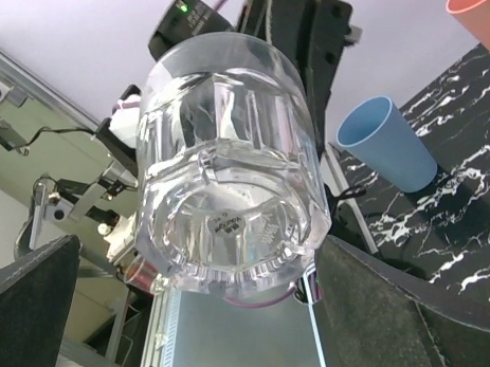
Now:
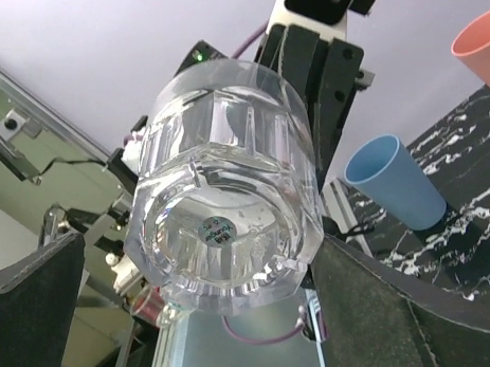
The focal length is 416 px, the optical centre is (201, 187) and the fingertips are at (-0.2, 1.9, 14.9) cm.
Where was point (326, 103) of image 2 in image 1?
[318, 68]
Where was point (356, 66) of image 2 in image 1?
[344, 24]
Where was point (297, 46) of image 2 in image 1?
[285, 5]
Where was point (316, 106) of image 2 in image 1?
[308, 71]
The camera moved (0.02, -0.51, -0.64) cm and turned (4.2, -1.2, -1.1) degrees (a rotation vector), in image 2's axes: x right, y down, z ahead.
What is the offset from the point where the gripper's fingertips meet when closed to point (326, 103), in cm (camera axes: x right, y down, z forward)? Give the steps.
In image 1: (318, 68)
Lens distortion: small
With the camera's turn undone = (318, 68) rotated by (-4.2, 1.2, 1.1) degrees = (327, 102)
Parallax in x = 327 − 326 = 1 px, too small to triangulate
Depth ≈ 24.5 cm
Right of the camera = (x − centre x) × depth / focal length = (326 − 201) × 24.5 / 416 = 7.4 cm
Down from the camera = (y − centre y) × depth / focal length = (103 − 187) × 24.5 / 416 = -4.9 cm
From the fingertips = (right, down, depth) − fingertips = (7.4, -4.9, 24.5) − (-0.2, 1.9, 14.9) = (7.6, -6.8, 9.6) cm
Between the fingers? no
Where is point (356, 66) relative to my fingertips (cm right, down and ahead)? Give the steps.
In image 1: (344, 24)
Lens distortion: small
With the camera's turn undone = (344, 24) rotated by (-4.2, 1.2, 1.1) degrees = (353, 60)
Parallax in y = 60 − 66 = -6 px, too small to triangulate
Depth ≈ 25.7 cm
Right of the camera ≈ 9.7 cm
Down from the camera ≈ -7.6 cm
From the fingertips = (right, down, depth) − fingertips = (9.7, -7.6, 25.7) − (-0.2, 1.9, 14.9) = (9.9, -9.5, 10.8) cm
Between the fingers? no
